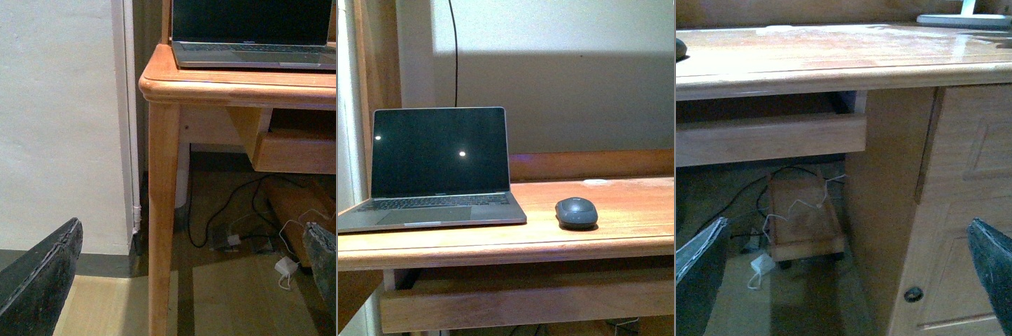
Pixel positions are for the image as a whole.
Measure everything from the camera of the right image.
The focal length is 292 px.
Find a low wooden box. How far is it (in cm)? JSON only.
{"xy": [804, 218], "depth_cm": 105.8}
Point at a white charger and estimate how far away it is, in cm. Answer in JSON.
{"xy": [763, 264], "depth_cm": 98.3}
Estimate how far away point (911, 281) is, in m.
0.574
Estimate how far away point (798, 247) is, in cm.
95.8
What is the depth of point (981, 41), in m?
0.493
